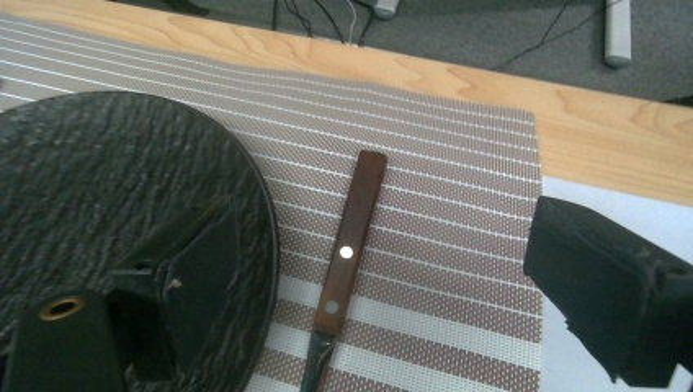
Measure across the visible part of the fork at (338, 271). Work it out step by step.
Real size ≈ 1.3 cm
Opposite edges: (329, 269), (355, 276)
Size in pixels = √((355 - 329)² + (276 - 269)²) = 27 px
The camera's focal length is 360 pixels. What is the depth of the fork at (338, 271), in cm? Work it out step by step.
Distance = focal length × real size / size in pixels = 360 × 1.3 / 27 = 17.3 cm
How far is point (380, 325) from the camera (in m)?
0.166
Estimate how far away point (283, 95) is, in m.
0.241
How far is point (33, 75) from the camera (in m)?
0.242
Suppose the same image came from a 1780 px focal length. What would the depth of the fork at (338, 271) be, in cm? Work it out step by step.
Distance = focal length × real size / size in pixels = 1780 × 1.3 / 27 = 85.7 cm
